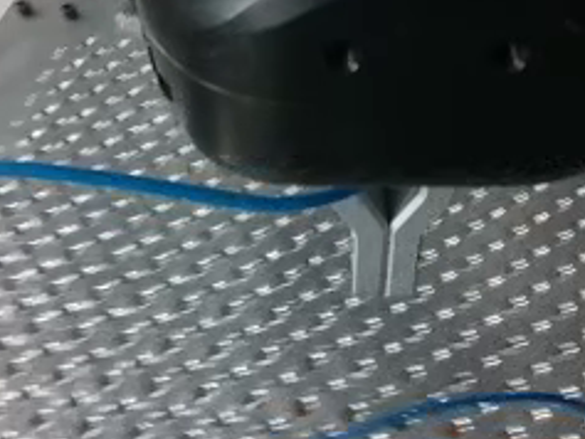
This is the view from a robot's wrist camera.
Q1. How far do you reckon pixel (245, 344) is from pixel (482, 274)? Report lengths in mm.
A1. 109 mm

Q2. How far do you reckon pixel (99, 294) is from pixel (85, 50)? Report lengths in mm.
A2. 175 mm

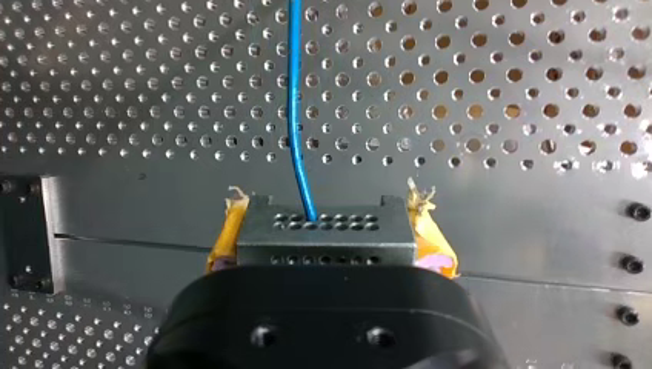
Q3. How far do you reckon the connector at pixel (320, 243) is from pixel (57, 108)? Report lengths in mm.
A3. 373 mm

Q4. How far do you reckon pixel (612, 306) is from pixel (225, 42)? Report lengths in mm.
A4. 310 mm

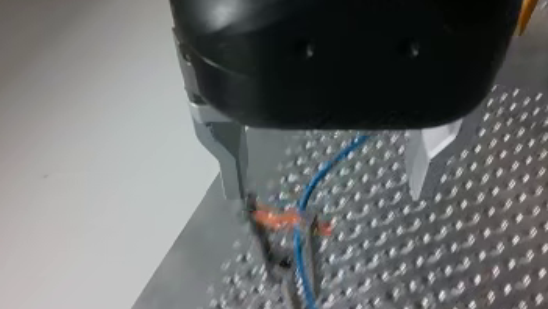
Q5. How far do you reckon pixel (49, 99) is from pixel (63, 174)? Report lengths in mm.
A5. 373 mm

Q6. How far do you reckon pixel (406, 189) is from pixel (50, 119)? Report lengths in mm.
A6. 1480 mm

